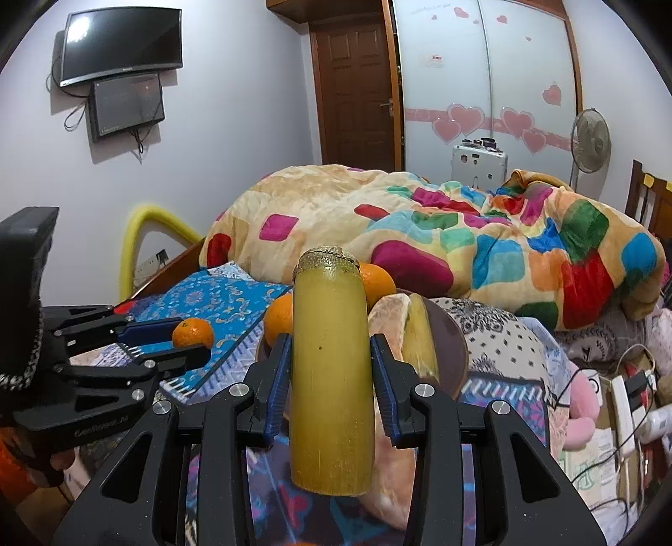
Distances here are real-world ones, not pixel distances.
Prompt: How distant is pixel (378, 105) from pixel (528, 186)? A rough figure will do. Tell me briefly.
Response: Around 196 centimetres.

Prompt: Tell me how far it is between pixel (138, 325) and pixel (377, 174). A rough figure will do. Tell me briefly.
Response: Around 96 centimetres.

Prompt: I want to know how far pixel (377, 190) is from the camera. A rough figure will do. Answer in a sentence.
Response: I'd estimate 81 centimetres.

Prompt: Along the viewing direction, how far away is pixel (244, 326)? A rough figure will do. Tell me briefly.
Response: Estimated at 30 centimetres.

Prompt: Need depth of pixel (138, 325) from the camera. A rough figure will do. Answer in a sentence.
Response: It's about 15 centimetres away.

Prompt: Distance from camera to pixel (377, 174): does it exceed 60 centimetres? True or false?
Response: True.

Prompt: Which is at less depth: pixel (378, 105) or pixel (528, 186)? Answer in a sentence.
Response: Pixel (528, 186) is closer.

